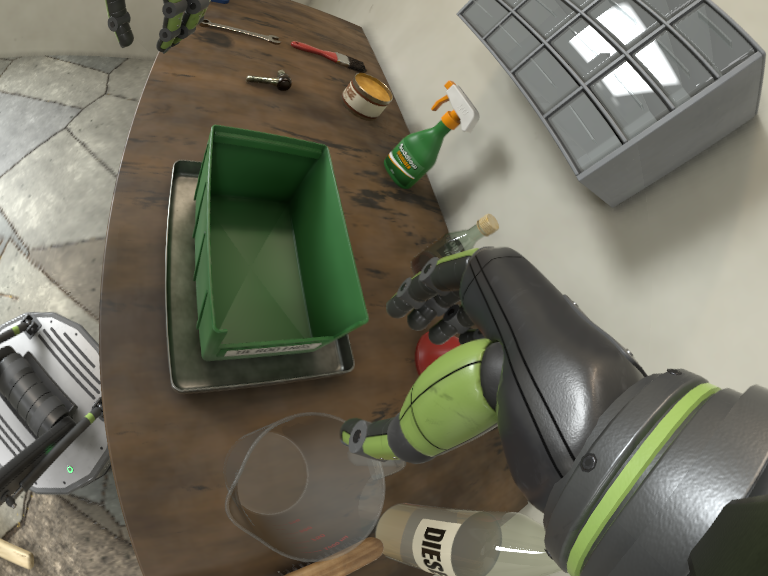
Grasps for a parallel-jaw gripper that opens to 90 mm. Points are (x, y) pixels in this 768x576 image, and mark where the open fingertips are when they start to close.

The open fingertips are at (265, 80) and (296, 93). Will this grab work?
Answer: No

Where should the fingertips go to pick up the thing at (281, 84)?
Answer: [[270, 76], [292, 96]]

